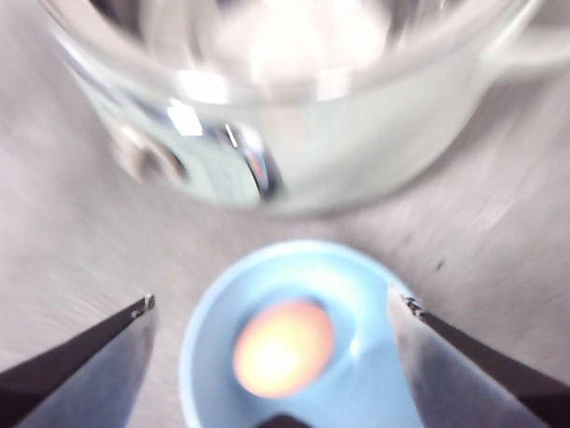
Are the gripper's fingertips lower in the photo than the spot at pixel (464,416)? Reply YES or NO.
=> NO
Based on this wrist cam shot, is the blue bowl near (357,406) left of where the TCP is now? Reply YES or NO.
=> NO
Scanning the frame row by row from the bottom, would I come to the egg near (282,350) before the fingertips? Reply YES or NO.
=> YES
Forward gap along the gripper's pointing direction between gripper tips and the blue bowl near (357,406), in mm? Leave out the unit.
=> 62
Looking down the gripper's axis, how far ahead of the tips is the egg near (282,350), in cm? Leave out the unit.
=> 6.7
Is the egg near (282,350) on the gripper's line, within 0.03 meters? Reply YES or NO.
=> NO
